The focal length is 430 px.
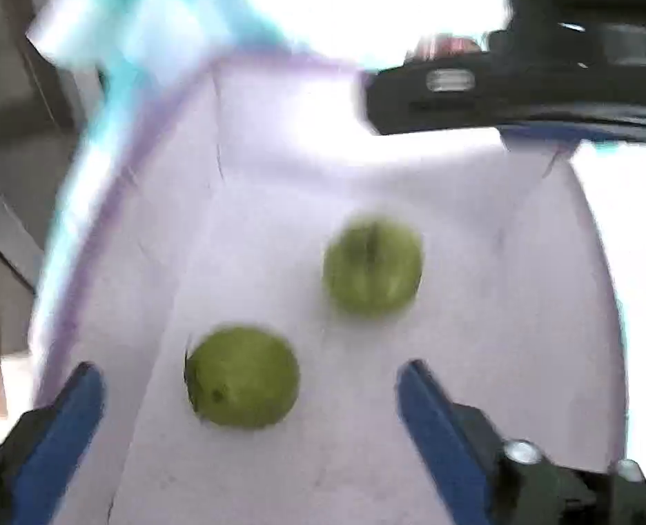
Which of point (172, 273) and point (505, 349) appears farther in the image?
point (505, 349)

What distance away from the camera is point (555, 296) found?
0.256 meters

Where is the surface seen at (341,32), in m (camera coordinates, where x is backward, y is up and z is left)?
(-0.359, 0.214, -0.025)

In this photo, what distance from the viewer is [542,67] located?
0.078 metres

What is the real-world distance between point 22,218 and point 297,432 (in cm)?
48.9

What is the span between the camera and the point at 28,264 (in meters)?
0.551

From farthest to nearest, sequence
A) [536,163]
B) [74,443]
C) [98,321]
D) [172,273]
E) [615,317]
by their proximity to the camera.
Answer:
1. [536,163]
2. [172,273]
3. [615,317]
4. [98,321]
5. [74,443]

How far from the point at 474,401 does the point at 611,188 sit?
331 millimetres

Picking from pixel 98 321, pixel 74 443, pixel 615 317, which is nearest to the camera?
pixel 74 443

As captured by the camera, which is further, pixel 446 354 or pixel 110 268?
pixel 446 354

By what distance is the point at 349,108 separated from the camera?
27.2cm

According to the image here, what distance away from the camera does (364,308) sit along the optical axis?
0.266 m

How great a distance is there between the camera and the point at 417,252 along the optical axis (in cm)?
24.9

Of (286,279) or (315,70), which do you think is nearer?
(315,70)

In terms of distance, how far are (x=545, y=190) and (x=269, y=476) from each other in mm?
268

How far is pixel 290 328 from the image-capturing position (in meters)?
0.268

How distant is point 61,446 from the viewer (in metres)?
0.075

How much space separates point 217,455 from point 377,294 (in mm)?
132

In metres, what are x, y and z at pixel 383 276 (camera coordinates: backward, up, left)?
(-0.244, -0.008, -0.035)

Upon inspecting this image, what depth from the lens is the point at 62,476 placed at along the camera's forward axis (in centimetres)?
7.2

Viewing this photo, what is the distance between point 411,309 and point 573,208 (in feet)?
0.436

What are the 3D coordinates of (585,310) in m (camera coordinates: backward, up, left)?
(-0.222, -0.028, -0.161)

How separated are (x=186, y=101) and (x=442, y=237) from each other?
21.3 cm
